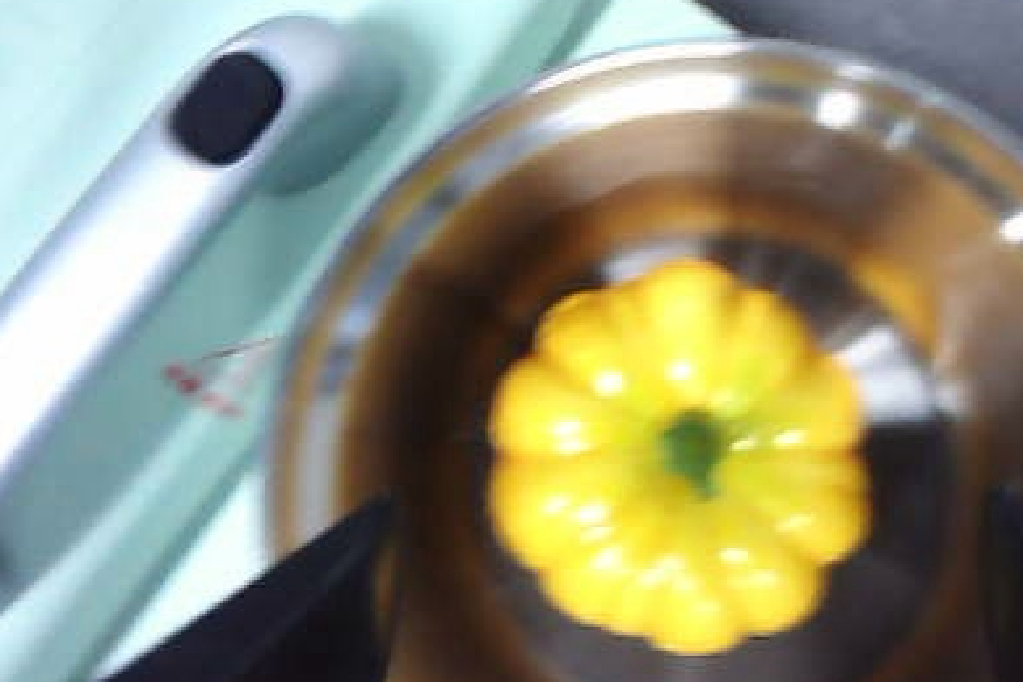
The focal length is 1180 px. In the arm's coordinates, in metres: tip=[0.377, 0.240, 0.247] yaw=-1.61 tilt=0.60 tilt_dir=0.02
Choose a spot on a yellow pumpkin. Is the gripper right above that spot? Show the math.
Yellow pumpkin: pixel (678, 455)
Where the gripper would land: (703, 530)
Error right in the picture ≈ -0.005 m
Error up in the picture ≈ 0.014 m
Picture right, in the arm's axes = (cos(yaw), sin(yaw)) = (cos(-1.61), sin(-1.61)) = (-0.039, -0.999)
Picture up, in the arm's axes = (-sin(yaw), cos(yaw)) = (0.999, -0.039)
Move = error right × picture right + error up × picture up = -0.005 × (-0.039, -0.999) + 0.014 × (0.999, -0.039) = (0.014, 0.004) m
Goal = tip + move = (0.377, 0.240) + (0.014, 0.004) = (0.391, 0.244) m
Length of the move = √(0.014² + 0.004²) = 0.015 m
Lined up (within 0.02 m)? 0.015 < 0.02, so yes
